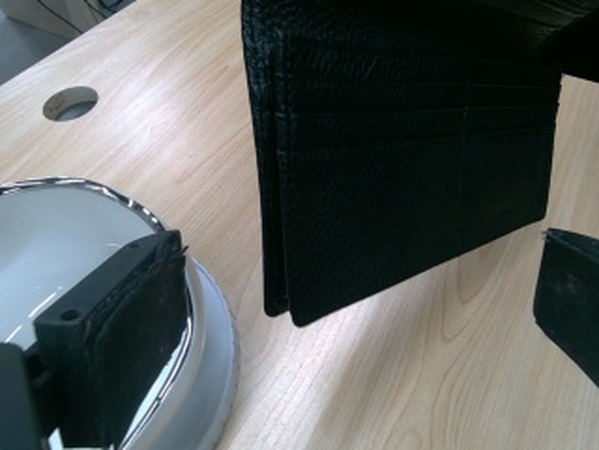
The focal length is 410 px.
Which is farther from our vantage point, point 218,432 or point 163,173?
point 163,173

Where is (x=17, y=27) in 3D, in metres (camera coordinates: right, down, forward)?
(-1.075, -0.755, 1.589)

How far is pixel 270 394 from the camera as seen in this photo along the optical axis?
8.82 inches

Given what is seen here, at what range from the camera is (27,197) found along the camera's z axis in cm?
18.1

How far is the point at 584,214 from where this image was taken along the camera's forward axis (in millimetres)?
275

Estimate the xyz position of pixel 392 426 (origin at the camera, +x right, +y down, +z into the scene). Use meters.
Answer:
(0.049, 0.106, 0.210)

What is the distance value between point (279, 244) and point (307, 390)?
0.433 ft

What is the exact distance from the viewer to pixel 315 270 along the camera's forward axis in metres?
0.128

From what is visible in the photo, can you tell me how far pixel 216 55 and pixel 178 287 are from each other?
378mm

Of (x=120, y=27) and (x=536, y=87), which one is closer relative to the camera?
(x=536, y=87)

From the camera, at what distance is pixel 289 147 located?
0.115 m

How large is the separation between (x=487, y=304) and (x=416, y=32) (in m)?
0.174

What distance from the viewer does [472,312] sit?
9.54 inches

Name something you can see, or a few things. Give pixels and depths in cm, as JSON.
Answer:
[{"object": "wallet", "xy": [407, 169], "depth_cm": 14.5}]

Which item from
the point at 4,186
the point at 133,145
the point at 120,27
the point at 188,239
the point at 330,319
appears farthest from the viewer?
the point at 120,27

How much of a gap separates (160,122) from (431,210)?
0.280 m

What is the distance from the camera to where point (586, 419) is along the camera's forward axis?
205 mm

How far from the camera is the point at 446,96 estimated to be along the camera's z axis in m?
0.153
